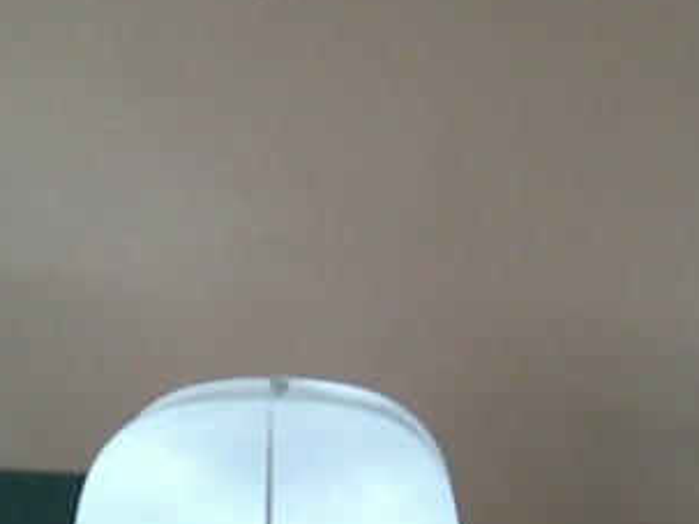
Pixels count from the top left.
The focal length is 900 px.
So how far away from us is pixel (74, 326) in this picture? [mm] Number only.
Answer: 320
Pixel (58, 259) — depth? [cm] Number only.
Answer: 32.2
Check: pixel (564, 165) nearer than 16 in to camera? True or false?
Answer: True
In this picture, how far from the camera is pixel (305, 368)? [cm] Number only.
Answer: 31.3
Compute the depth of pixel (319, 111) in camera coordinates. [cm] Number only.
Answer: 31.7
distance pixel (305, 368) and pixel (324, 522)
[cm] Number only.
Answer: 19.5
